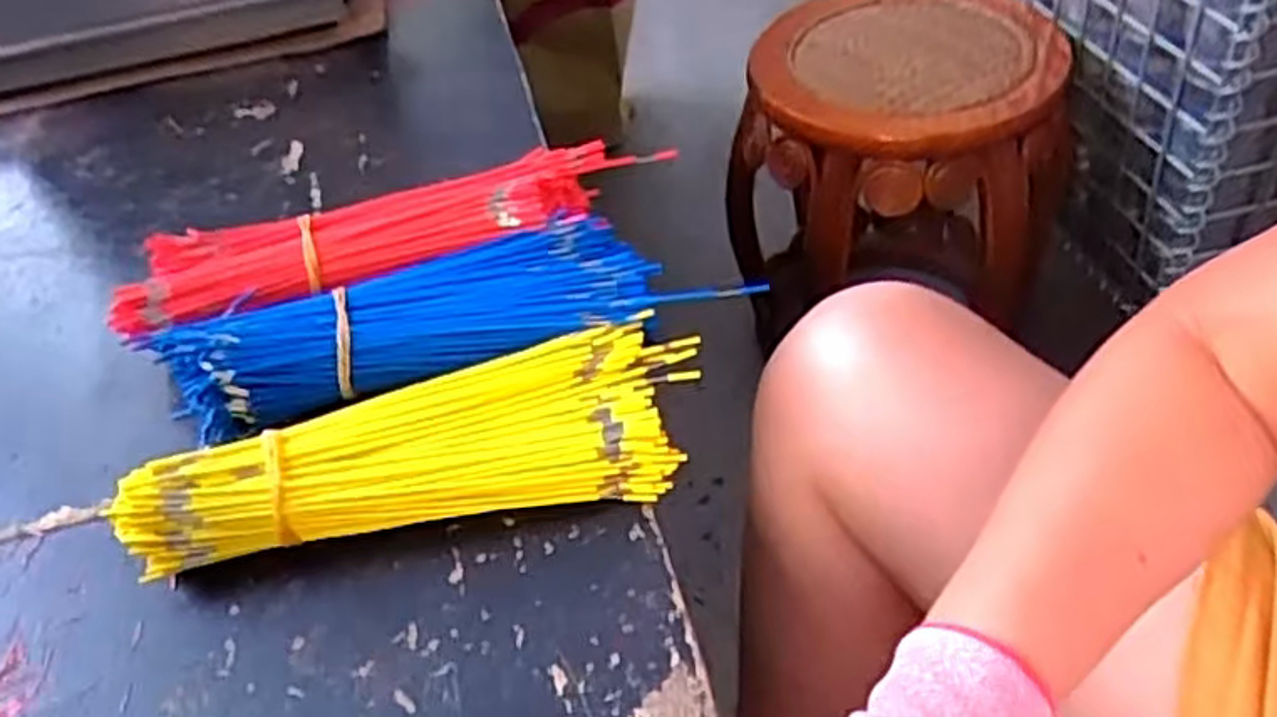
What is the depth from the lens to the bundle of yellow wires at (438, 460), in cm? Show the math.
Edge pixels: (125, 549), (700, 374)
Real span parallel to the image plane ≈ 28.3 cm
Span in pixels = √((700 - 125)² + (549 - 374)²) = 601 px
Focal length ≈ 1020 px
Depth = focal length × real span / span in pixels = 1020 × 28.3 / 601 = 48.0 cm
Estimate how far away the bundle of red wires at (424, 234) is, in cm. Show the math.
Edge pixels: (113, 295), (675, 155)
Real span parallel to the image plane ≈ 33.2 cm
Span in pixels = √((675 - 113)² + (295 - 155)²) = 579 px
Depth = focal length × real span / span in pixels = 1020 × 33.2 / 579 = 58.5 cm
